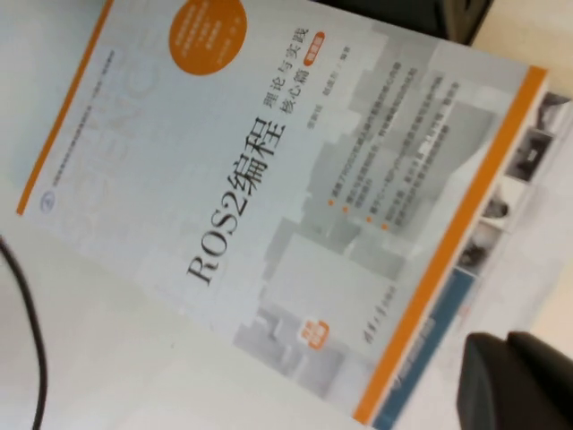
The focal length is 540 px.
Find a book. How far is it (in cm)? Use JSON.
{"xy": [287, 166], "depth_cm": 28.0}
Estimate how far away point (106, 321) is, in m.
0.371
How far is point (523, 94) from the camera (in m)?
0.248
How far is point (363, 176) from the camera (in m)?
0.266
